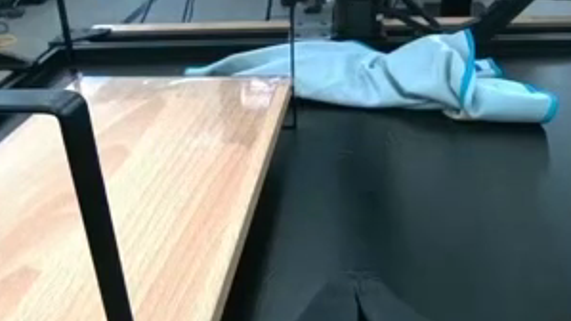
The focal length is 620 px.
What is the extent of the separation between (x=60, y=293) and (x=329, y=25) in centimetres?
55.2

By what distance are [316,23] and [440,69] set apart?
27.8 cm

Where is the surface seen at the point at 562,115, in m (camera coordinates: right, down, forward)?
(0.252, -0.041, 0.561)

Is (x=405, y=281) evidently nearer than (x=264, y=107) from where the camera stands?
Yes

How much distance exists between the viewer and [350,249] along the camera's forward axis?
390 mm

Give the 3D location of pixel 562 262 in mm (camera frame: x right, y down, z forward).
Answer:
(167, 61, 364)

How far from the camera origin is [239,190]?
1.247 ft

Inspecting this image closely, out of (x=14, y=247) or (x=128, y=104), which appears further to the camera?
(x=128, y=104)

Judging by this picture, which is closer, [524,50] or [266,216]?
[266,216]

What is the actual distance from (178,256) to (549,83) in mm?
474

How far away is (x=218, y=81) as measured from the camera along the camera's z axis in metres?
0.559

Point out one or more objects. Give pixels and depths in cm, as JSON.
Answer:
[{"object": "upright post", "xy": [111, 285], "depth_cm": 15.3}]

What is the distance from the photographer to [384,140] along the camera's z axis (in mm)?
529

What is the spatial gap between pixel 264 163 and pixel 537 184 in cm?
20.4

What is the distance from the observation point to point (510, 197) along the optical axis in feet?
1.435

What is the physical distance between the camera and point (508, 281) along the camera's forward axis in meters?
0.351

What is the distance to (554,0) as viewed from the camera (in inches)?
37.62

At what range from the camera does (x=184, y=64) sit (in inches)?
29.79
